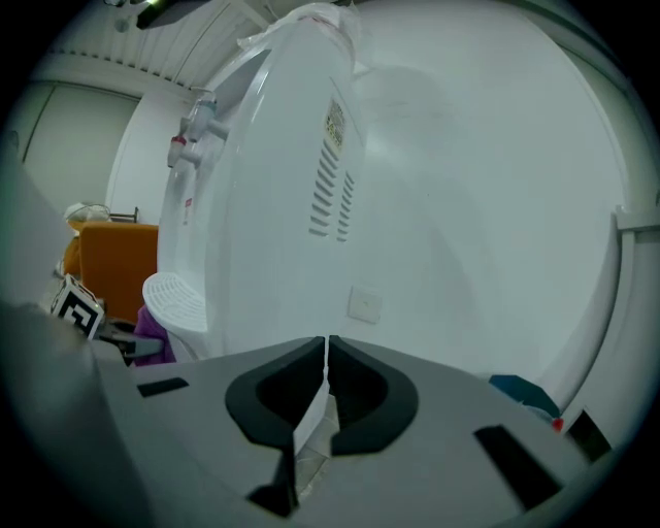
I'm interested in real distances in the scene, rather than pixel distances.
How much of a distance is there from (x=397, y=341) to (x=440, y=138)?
0.568m

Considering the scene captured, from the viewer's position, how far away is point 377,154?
1.265 feet

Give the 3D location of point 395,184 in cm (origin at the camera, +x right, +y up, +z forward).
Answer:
(17.0, 20.8, 37.1)

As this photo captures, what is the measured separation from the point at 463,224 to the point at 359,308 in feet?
1.136

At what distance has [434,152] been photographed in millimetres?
318

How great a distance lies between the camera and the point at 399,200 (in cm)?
36.9

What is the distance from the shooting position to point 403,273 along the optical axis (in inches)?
14.56

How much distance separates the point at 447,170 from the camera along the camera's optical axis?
30.9 cm

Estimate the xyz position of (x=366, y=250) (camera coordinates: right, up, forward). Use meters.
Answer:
(0.095, 0.033, 0.412)

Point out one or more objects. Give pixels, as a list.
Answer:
- marker cube [77, 307]
- dispenser [278, 206]
- purple cloth [153, 332]

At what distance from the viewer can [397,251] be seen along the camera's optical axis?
0.376 meters

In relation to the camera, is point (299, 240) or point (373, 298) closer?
point (299, 240)

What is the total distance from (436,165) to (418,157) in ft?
0.178

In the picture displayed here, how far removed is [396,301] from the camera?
0.378m

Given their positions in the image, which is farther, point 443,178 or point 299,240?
point 443,178

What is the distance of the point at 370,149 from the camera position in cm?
39.4

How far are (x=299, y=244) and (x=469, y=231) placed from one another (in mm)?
389
